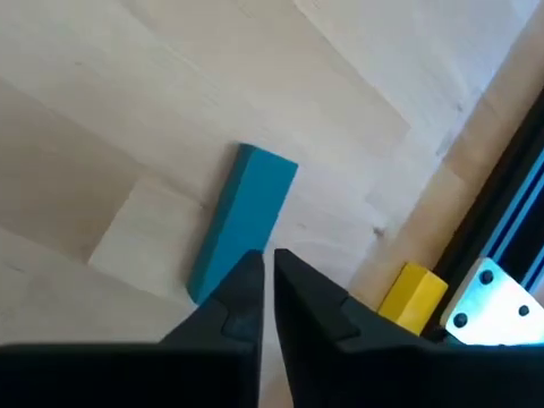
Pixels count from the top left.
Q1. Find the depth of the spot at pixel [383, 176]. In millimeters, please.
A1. 213 mm from the camera.

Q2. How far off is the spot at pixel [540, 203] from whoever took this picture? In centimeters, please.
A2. Estimated at 26.5 cm.

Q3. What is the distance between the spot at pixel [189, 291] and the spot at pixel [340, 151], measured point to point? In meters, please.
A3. Looks like 0.104 m.

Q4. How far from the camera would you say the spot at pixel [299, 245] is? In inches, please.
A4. It's about 7.8 in away.

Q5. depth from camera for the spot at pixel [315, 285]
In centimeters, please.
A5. It's roughly 8.1 cm from the lens.

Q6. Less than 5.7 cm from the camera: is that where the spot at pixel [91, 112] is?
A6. no

